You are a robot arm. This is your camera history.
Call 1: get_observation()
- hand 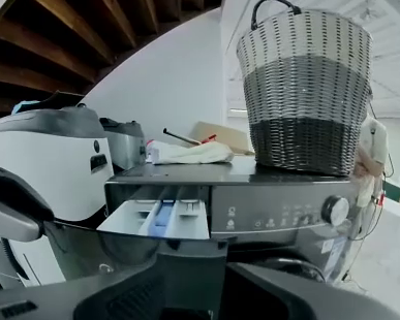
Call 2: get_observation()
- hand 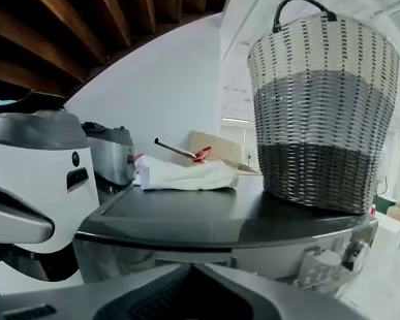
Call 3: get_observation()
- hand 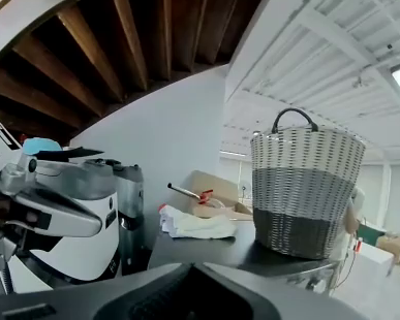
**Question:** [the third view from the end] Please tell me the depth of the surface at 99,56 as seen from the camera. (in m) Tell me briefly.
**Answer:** About 1.24 meters.

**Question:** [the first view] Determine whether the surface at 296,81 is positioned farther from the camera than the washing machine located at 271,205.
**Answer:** yes

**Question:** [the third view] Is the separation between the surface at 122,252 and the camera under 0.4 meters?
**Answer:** no

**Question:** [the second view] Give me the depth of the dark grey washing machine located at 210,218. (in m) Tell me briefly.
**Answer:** Somewhere near 0.23 meters.

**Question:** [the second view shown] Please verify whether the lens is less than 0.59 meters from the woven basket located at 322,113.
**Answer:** yes

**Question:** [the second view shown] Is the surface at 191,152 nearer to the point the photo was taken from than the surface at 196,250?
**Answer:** no

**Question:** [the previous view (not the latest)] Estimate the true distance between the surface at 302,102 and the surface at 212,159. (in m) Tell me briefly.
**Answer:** About 0.80 meters apart.

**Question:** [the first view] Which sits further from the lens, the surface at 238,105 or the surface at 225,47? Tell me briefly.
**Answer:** That would be the surface at 238,105.

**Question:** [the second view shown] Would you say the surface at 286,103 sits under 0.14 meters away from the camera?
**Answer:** no

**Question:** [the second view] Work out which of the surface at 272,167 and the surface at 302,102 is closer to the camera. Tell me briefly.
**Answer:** The surface at 302,102 is closer.

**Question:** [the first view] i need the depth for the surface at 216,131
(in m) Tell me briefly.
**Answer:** 1.67 meters or so.

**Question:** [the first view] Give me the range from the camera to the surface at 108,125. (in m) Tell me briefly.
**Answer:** Close to 1.05 meters.

